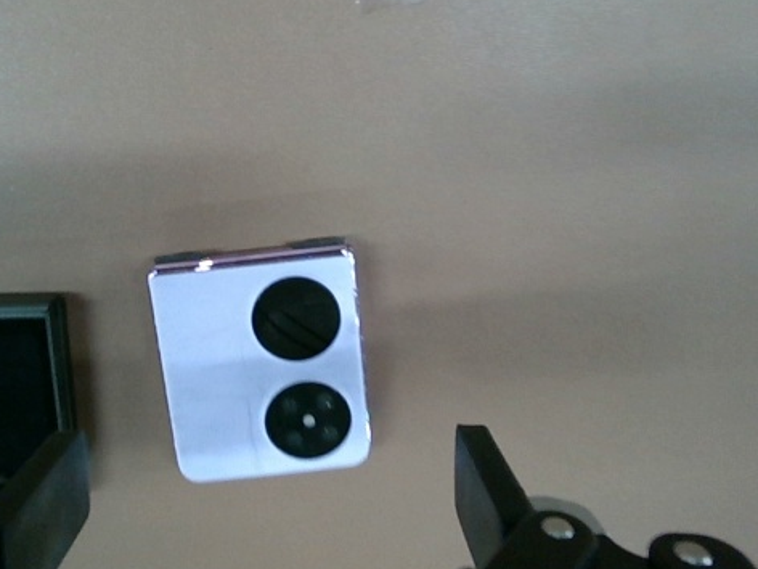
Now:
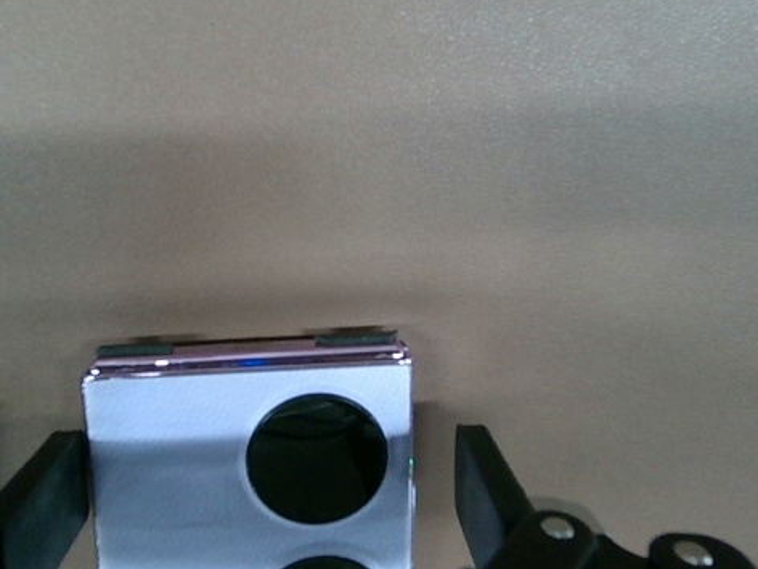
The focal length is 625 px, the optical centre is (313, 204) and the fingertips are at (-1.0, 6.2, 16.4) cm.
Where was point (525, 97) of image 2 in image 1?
[420, 78]
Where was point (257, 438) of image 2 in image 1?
[257, 306]
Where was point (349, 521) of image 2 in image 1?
[320, 358]
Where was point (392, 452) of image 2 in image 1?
[343, 312]
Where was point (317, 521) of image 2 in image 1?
[299, 358]
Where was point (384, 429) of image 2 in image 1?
[337, 298]
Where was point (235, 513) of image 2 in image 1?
[247, 357]
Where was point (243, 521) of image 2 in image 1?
[252, 362]
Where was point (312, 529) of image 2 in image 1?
[297, 365]
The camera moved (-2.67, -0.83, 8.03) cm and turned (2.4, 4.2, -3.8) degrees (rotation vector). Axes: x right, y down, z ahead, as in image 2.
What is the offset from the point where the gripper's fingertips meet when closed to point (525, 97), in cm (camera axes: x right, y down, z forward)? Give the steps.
In image 1: (420, 78)
Lens distortion: small
Without the rotation = (420, 78) rotated by (-2.4, -4.2, 3.8) degrees = (380, 112)
Disparity in x = 380 − 525 = -145 px
Pixels from centre = 380 − 313 = 67 px
Depth = (focal length × move right − pixels from centre × move ahead) / disparity = (625 × (-2.67) − 67 × 8.03) / (-145) = (-1668.75 − 538.01) / (-145) = -2206.76 / (-145) = 15.2 cm
Right of the camera = (x − centre x) × depth / focal length = (525 − 313) × 15.2 / 625 = 5.2 cm
Down from the camera = (y − centre y) × depth / focal length = (97 − 204) × 15.2 / 625 = -2.6 cm
From the fingertips = (right, down, depth) − fingertips = (5.2, -2.6, 15.2) − (-1.0, 6.2, 16.4) = (6.2, -8.8, -1.2) cm
Between the fingers? no
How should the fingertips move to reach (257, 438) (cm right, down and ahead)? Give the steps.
In image 1: (257, 306)
Lens distortion: small
Without the rotation = (257, 306) rotated by (-2.4, -4.2, 3.8) degrees = (202, 329)
Disparity in y = 329 − 438 = -109 px
Pixels from centre = 329 − 204 = 125 px
Depth = (focal length × move down − pixels from centre × move ahead) / disparity = (625 × (-0.83) − 125 × 8.03) / (-109) = (-518.75 − 1003.75) / (-109) = -1522.5 / (-109) = 14.0 cm
Right of the camera = (x − centre x) × depth / focal length = (257 − 313) × 14.0 / 625 = -1.3 cm
Down from the camera = (y − centre y) × depth / focal length = (438 − 204) × 14.0 / 625 = 5.2 cm
From the fingertips = (right, down, depth) − fingertips = (-1.3, 5.2, 14.0) − (-1.0, 6.2, 16.4) = (-0.3, -1.0, -2.4) cm
Between the fingers? maybe
